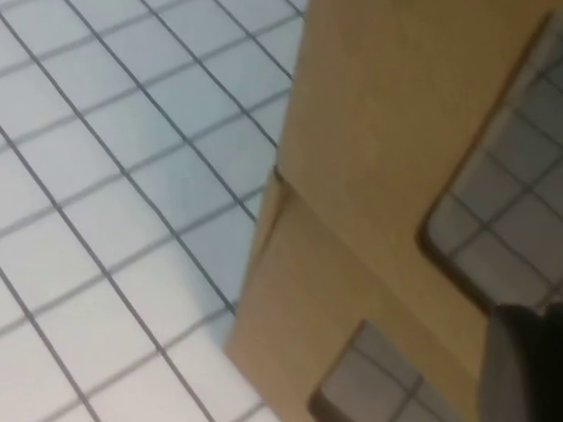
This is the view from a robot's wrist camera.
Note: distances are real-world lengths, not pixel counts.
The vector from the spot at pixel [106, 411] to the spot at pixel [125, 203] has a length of 11.4 cm.
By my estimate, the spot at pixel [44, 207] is 38.3 cm from the camera.
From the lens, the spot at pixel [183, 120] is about 42.7 cm away.
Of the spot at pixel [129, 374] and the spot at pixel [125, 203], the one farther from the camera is the spot at pixel [125, 203].
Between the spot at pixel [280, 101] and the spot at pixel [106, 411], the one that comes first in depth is the spot at pixel [106, 411].
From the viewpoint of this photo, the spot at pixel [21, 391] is 32.7 cm away.
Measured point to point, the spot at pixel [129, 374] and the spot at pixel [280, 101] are 19.2 cm apart.
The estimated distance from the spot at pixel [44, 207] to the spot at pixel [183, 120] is 9.6 cm.
